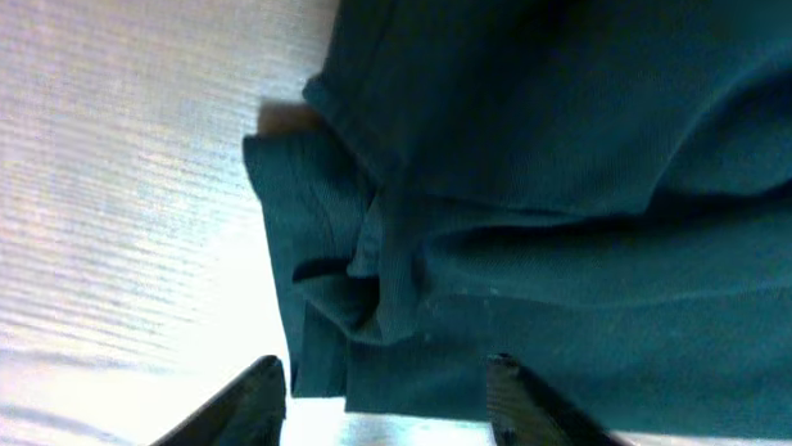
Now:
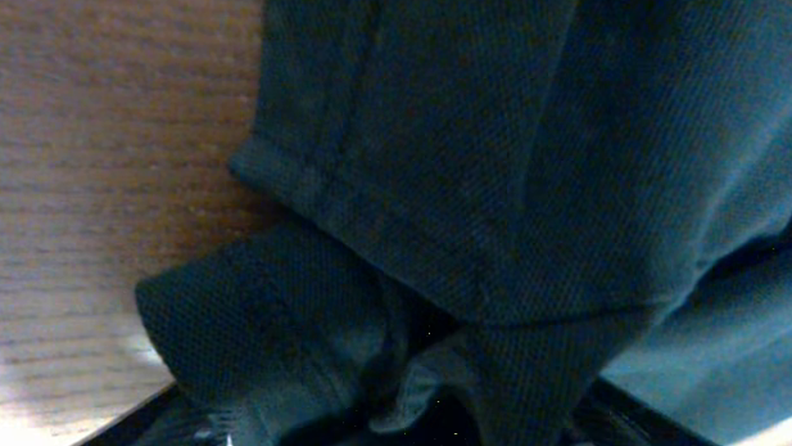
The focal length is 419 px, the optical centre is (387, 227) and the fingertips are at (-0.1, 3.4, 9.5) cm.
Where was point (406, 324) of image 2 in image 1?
[368, 196]
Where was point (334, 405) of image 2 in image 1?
[331, 248]
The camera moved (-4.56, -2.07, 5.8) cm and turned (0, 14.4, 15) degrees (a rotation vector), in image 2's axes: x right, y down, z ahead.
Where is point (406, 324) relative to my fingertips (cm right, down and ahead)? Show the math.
In image 1: (368, 196)
Lens distortion: small
Corrected for the turn = (368, 196) rotated by (0, -14.4, -15) degrees = (252, 215)
Disparity in x = 252 - 406 = -154 px
Pixels from centre = 252 - 387 = -135 px
Depth = (focal length · move right - pixels from centre · move ahead) / disparity = (419 · (-4.56) - (-135) · 5.8) / (-154) = (-1910.64 - (-783)) / (-154) = -1127.64 / (-154) = 7.3 cm
Right of the camera = (x - centre x) · depth / focal length = (406 - 387) · 7.3 / 419 = 0.3 cm
Down from the camera = (y - centre y) · depth / focal length = (324 - 227) · 7.3 / 419 = 1.7 cm
From the fingertips = (right, down, depth) - fingertips = (0.3, 1.7, 7.3) - (-0.1, 3.4, 9.5) = (0.4, -1.7, -2.2) cm
Is that point where the fingertips would close? no
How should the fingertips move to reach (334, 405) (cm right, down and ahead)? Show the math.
In image 1: (331, 248)
Lens distortion: small
Corrected for the turn = (331, 248) rotated by (0, -14.4, -15) degrees = (227, 278)
Disparity in y = 278 - 405 = -127 px
Pixels from centre = 278 - 227 = 51 px
Depth = (focal length · move down - pixels from centre · move ahead) / disparity = (419 · (-2.07) - 51 · 5.8) / (-127) = (-867.33 - 295.8) / (-127) = -1163.13 / (-127) = 9.2 cm
Right of the camera = (x - centre x) · depth / focal length = (334 - 387) · 9.2 / 419 = -1.2 cm
Down from the camera = (y - centre y) · depth / focal length = (405 - 227) · 9.2 / 419 = 3.9 cm
From the fingertips = (right, down, depth) - fingertips = (-1.2, 3.9, 9.2) - (-0.1, 3.4, 9.5) = (-1.1, 0.5, -0.3) cm
Is that point where the fingertips would close? yes
